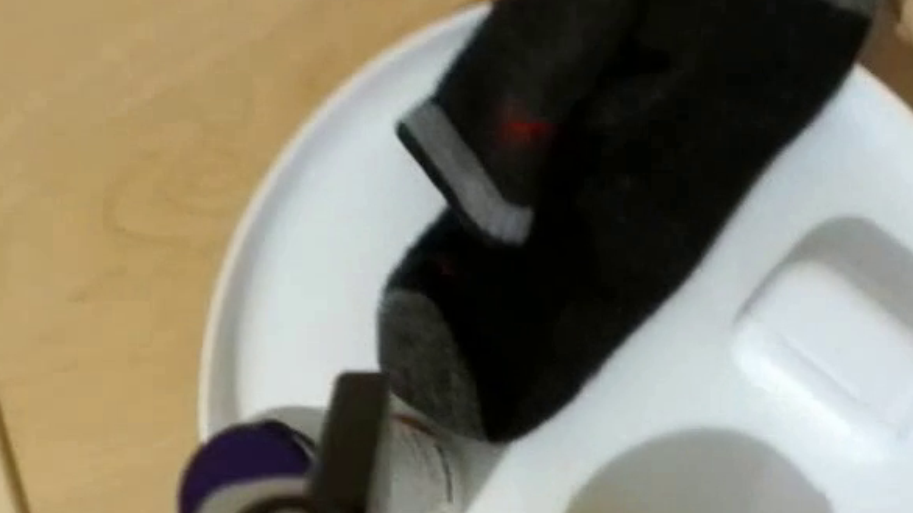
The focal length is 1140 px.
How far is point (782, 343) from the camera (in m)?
0.346
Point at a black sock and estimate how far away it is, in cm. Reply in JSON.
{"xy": [505, 318], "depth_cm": 36.4}
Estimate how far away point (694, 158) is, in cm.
35.5
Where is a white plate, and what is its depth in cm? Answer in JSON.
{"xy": [803, 477], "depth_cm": 35.8}
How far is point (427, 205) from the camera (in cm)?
40.4
